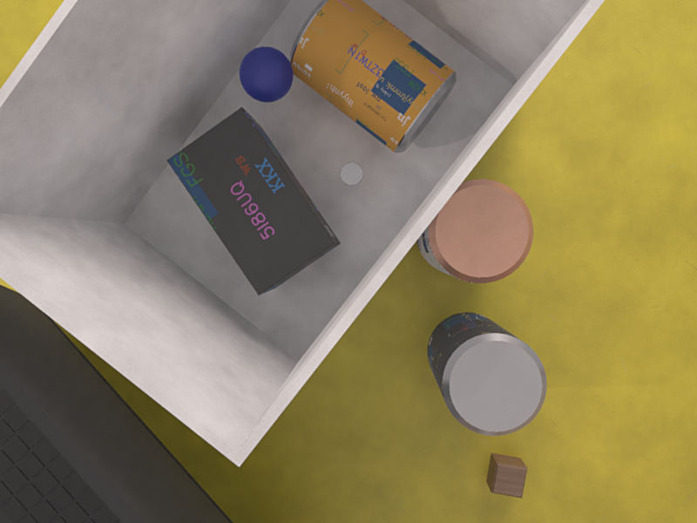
Query: How long would a straight line from the spot at pixel (517, 235) to the coin located at (351, 173) be, in cm? Answer in a sentence.
Result: The spot at pixel (517, 235) and the coin located at (351, 173) sit about 16.8 cm from each other.
Query: How long would a straight line from the spot at pixel (670, 159) to the can located at (370, 71) be, in cm? Answer in a sentence.
Result: The spot at pixel (670, 159) and the can located at (370, 71) sit about 26.1 cm from each other.
Query: How long would a straight line from the ball located at (266, 74) to the spot at pixel (379, 199) be, in cm? Answer in a sentence.
Result: The ball located at (266, 74) and the spot at pixel (379, 199) sit about 13.7 cm from each other.
Query: How long would a straight line from the spot at pixel (413, 83) to the spot at pixel (631, 76) be, in cm? Answer in a sentence.
Result: The spot at pixel (413, 83) and the spot at pixel (631, 76) sit about 19.9 cm from each other.
